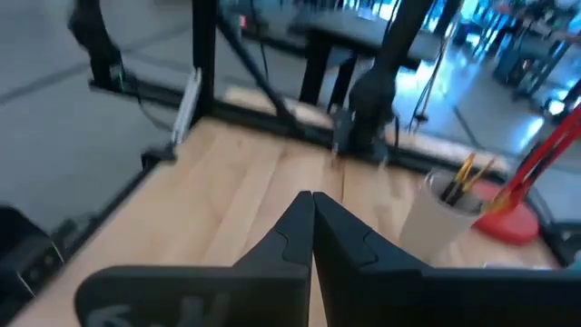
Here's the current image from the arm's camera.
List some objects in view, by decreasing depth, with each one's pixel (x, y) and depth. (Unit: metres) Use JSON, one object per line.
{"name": "red plate", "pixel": [519, 226], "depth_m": 0.530}
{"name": "white cup", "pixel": [431, 224], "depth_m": 0.409}

